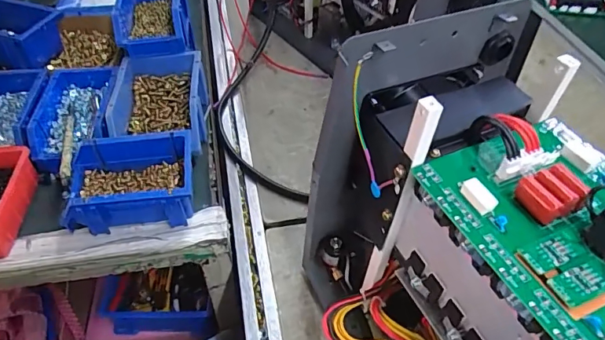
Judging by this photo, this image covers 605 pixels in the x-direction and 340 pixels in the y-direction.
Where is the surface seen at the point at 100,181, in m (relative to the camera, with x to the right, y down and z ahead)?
(-0.265, 0.016, 0.564)

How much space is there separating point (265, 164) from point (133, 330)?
0.416m

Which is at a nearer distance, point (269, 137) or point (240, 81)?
point (269, 137)

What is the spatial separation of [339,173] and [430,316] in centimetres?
14.4

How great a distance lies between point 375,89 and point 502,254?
0.160 m

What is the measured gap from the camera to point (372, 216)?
0.493 m

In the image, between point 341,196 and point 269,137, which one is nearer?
point 341,196

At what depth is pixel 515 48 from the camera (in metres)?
0.398

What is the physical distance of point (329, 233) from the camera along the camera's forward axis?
504mm

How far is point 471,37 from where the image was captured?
0.375 metres

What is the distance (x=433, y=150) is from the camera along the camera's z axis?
0.335 meters

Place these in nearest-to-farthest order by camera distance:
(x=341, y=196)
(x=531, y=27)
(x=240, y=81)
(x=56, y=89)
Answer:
(x=531, y=27) < (x=341, y=196) < (x=56, y=89) < (x=240, y=81)

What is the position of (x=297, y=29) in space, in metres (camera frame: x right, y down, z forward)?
(-0.012, -0.275, 0.872)

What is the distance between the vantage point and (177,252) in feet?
1.752

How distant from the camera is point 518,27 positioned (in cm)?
38.7

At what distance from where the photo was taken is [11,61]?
66.5cm

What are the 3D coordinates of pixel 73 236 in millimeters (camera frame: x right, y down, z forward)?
(-286, 83, 535)

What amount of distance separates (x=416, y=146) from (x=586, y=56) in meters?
0.704

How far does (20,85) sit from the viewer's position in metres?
0.667

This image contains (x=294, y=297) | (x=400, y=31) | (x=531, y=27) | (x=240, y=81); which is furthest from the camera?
(x=240, y=81)

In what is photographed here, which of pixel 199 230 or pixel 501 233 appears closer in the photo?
pixel 501 233

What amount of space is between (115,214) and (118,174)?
61mm

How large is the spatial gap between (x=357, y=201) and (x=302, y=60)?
441 mm
